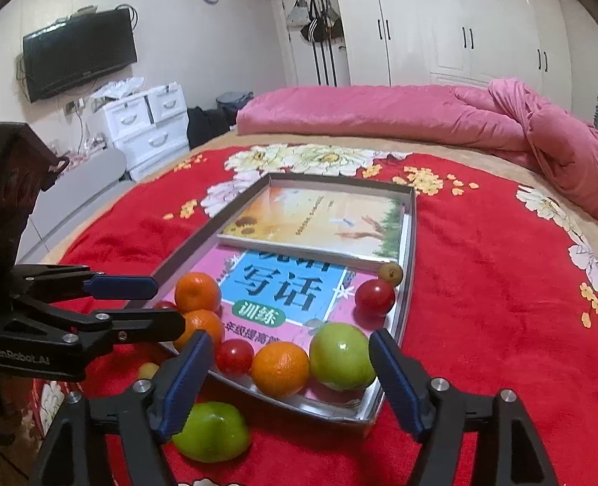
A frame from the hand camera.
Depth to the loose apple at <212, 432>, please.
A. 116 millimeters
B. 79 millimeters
A. 116 millimeters
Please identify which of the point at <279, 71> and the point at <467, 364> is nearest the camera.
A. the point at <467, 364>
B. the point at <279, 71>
A. the point at <467, 364>
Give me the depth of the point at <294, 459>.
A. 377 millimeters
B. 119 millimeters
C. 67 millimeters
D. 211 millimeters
B. 119 millimeters
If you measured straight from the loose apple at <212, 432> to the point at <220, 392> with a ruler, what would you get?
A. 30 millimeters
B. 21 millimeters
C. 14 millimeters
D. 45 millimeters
D. 45 millimeters
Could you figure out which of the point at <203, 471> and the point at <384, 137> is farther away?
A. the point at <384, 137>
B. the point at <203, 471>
A. the point at <384, 137>
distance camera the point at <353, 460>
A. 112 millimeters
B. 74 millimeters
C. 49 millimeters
A. 112 millimeters
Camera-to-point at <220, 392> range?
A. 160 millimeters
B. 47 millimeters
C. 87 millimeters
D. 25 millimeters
A. 160 millimeters
